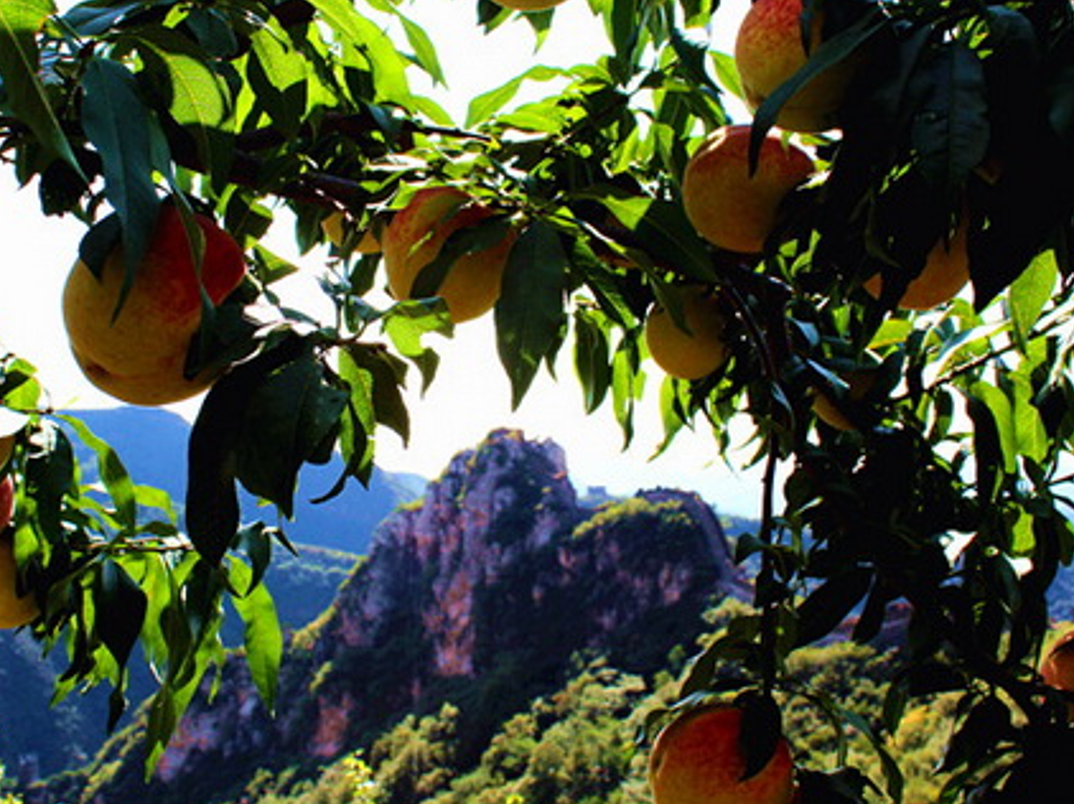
Q1. Okay, how far behind the green leaf @ (x=533, y=306) does the spot at (x=1044, y=777) sit, in millimeters? Digits only.
A1. 206

Q2. Give me the depth of the spot at (x=759, y=762). Report lengths in millimeters. Digits only.
A2. 764

Q3. distance camera the ripe peach @ (x=151, y=311)
Report lengths in millimeters. Digits only.
A3. 562

Q4. What's the 3D distance the ripe peach @ (x=151, y=311) to the green leaf @ (x=533, y=306), in millimeters? Digits only.
A4. 170

Q5. Quick one: how much further out is the spot at (x=749, y=199) than the spot at (x=517, y=342), in millimeters? Digits only.
A5. 129

Q6. Q: distance between the spot at (x=759, y=762) and the spot at (x=517, y=342), in millimeters? Digits only.
A6. 374

Q7. Give the 3D distance separating the spot at (x=749, y=199) and the spot at (x=1044, y=777). Report lengths in millimeters. Digits only.
A7. 392

